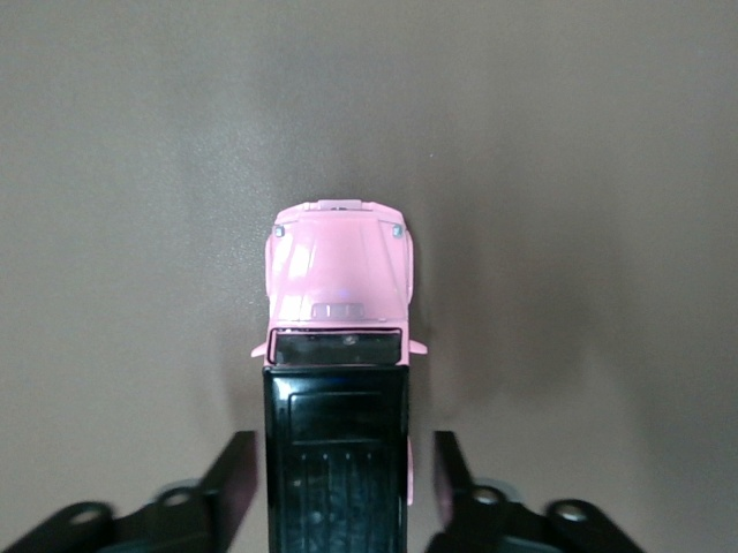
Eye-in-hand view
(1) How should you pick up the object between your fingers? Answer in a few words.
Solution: Grip its sides gently, avoiding the mirrors.
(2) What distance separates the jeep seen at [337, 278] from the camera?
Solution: 14.1cm
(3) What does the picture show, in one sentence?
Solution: A pink toy jeep with a black roof sits on a plain surface between my two black gripper fingers.
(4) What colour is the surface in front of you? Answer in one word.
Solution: Grey
